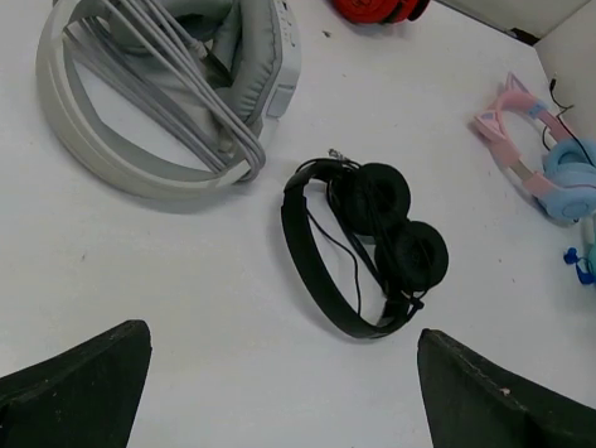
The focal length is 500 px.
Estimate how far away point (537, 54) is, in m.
0.93
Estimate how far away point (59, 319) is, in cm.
31.2
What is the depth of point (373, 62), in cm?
60.0
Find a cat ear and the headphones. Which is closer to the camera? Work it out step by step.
Cat ear: at (487, 123), depth ≈ 66.0 cm
Headphones: at (367, 196), depth ≈ 44.9 cm
Depths: 44.9 < 66.0
Answer: headphones
